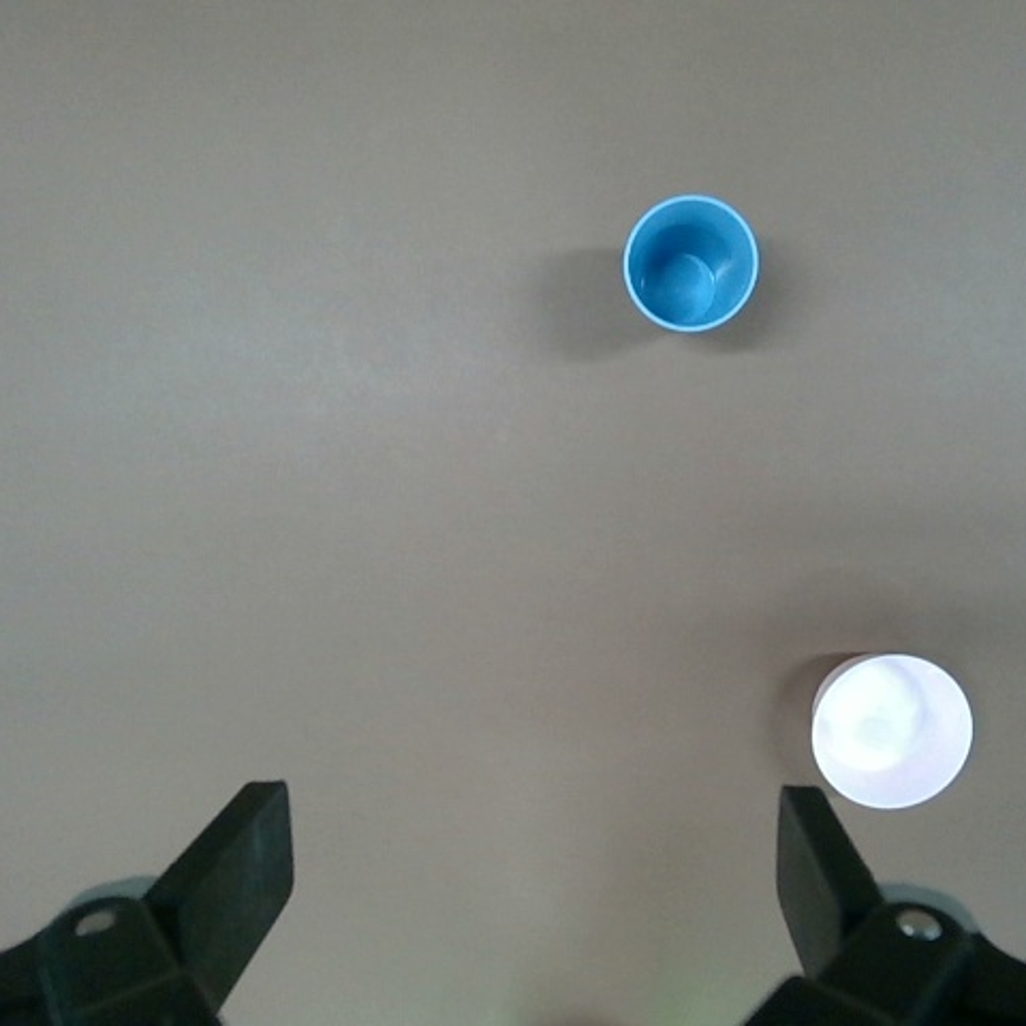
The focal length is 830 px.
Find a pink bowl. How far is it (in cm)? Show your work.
Position in the image: (894, 732)
Opposite edges: (811, 732), (973, 732)
Size in pixels = 973 - 811 = 162 px
True size ≈ 12.0 cm
Depth = focal length · true size / size in pixels = 830 · 12.0 / 162 = 61.5 cm
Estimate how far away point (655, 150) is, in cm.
59.9
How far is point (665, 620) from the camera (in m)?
0.639
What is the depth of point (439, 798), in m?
0.660
